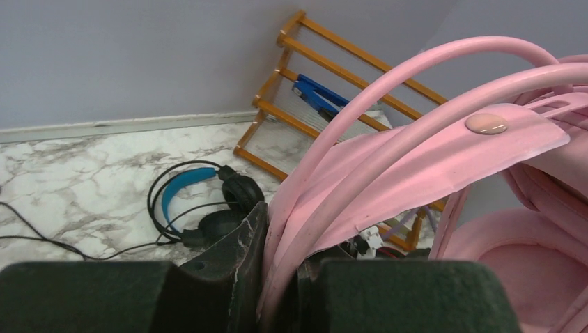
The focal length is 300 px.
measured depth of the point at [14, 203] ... 0.54 m.
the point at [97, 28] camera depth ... 0.50 m.
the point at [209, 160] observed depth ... 0.71 m.
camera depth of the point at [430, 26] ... 0.76 m.
